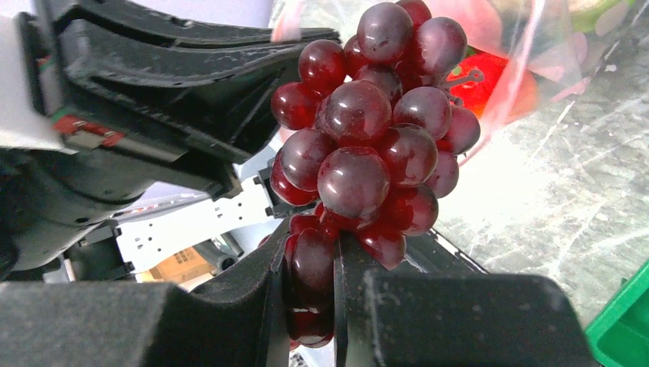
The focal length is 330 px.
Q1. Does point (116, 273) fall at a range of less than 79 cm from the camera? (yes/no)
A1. yes

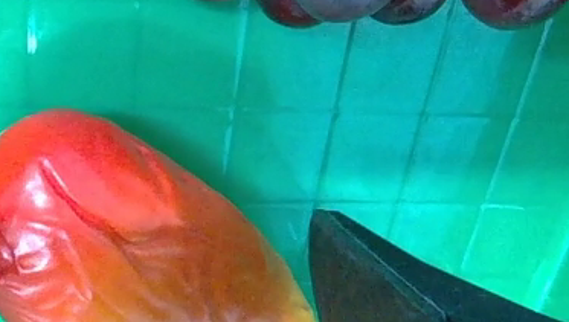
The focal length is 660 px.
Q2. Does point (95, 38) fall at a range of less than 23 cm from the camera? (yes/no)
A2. yes

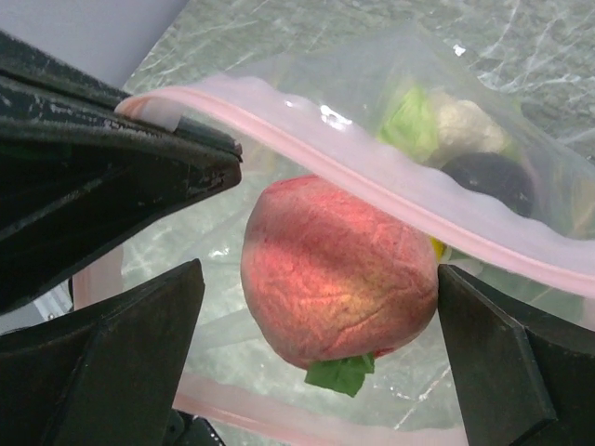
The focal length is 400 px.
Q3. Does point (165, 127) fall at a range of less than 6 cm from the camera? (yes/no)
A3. no

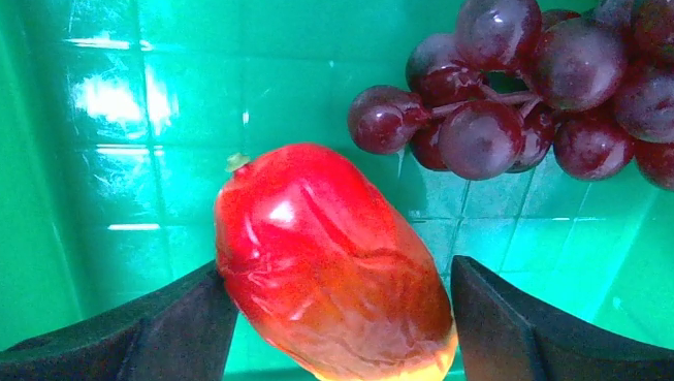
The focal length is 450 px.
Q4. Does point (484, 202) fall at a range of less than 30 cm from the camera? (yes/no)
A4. yes

